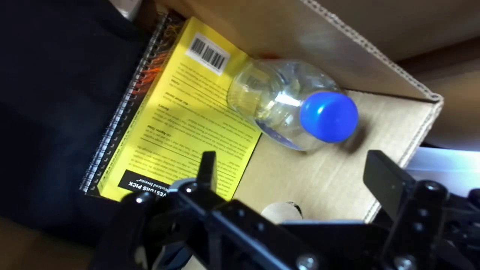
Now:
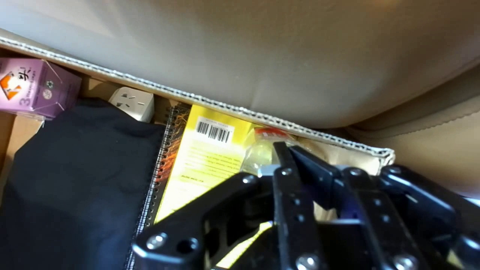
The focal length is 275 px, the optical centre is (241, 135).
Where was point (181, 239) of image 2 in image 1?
on the gripper
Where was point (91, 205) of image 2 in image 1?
[49, 106]
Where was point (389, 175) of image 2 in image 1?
moved
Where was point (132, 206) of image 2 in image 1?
[102, 115]
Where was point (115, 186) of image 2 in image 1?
[82, 90]
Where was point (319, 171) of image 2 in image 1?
on the gripper
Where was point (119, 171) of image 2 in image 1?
[89, 73]
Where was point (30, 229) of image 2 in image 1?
out of view
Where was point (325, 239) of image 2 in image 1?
on the gripper
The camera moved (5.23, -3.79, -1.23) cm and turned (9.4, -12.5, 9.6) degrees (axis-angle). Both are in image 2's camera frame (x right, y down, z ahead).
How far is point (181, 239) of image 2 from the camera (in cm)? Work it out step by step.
Match in image 1: it moves with the camera, so can't triangulate
Depth ≈ 8.7 cm
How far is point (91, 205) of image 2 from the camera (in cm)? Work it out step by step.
Match in image 1: (49, 106)
Lens distortion: small
Corrected for the turn = (49, 106) rotated by (-9.4, 12.5, -9.6) degrees = (128, 176)
Parallax in x = 128 - 91 = 37 px
Pixels from centre = 128 - 241 = -113 px
Depth = (focal length * move right - pixels from centre * move ahead) / parallax = (275 * 5.23 - (-113) * (-1.23)) / 37 = (1438.25 - 138.99) / 37 = 1299.26 / 37 = 35.1 cm
